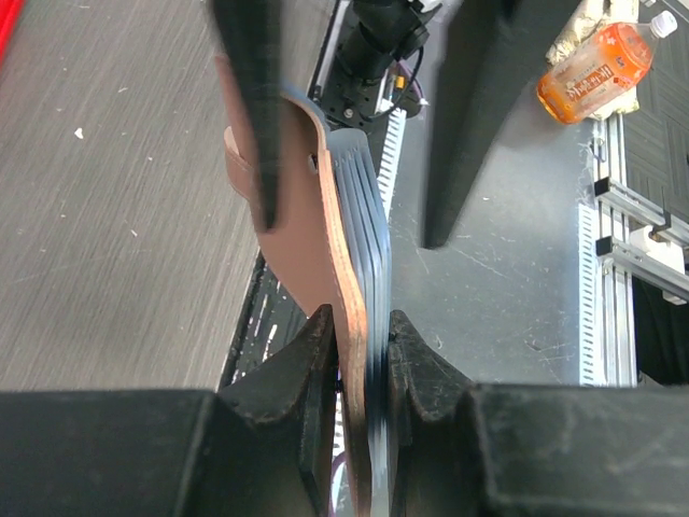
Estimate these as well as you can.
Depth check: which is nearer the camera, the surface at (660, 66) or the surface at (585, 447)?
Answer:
surface at (585, 447)
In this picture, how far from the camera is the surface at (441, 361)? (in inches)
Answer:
3.8
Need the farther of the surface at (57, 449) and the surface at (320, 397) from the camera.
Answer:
surface at (320, 397)
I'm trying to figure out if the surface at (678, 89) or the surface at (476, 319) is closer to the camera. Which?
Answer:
surface at (476, 319)
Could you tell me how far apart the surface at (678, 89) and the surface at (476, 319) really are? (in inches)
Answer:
133.8
